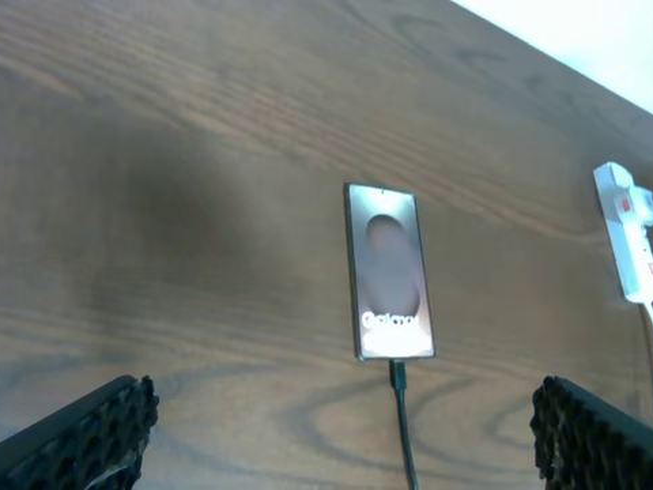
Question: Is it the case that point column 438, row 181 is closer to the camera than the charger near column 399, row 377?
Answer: Nope

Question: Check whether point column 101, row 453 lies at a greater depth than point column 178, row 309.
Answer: Nope

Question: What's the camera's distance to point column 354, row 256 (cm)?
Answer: 38.8

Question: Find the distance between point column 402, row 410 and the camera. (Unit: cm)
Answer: 36.1

